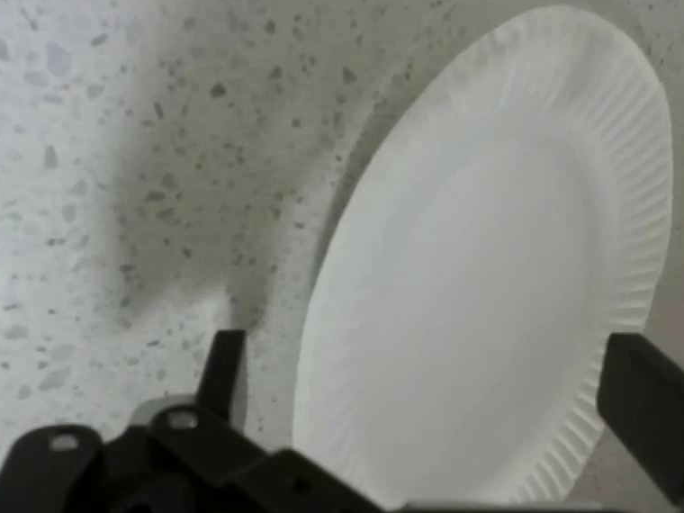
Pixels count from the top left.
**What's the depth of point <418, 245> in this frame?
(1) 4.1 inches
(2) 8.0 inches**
2

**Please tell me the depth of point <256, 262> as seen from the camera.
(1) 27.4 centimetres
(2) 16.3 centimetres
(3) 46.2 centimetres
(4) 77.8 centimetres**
2

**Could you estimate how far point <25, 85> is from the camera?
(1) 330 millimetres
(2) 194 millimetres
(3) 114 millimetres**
3

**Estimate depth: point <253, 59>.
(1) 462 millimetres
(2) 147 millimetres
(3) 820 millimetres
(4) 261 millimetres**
2

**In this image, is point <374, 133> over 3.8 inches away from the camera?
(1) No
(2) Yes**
2

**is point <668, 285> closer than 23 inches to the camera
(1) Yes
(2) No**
1

